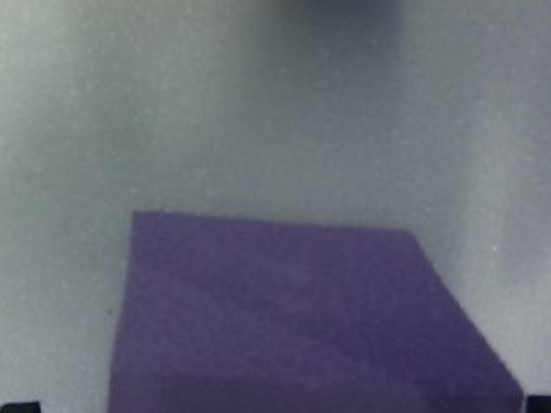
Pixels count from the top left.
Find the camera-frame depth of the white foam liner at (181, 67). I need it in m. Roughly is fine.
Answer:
0.16 meters
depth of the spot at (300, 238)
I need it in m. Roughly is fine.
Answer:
0.17 meters
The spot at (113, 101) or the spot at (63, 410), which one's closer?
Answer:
the spot at (113, 101)
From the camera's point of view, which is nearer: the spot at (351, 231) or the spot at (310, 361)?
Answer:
the spot at (310, 361)
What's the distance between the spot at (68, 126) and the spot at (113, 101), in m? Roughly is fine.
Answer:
0.01 meters
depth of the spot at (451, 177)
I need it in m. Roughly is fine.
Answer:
0.17 meters
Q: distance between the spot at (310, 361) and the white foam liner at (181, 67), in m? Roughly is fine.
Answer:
0.07 meters
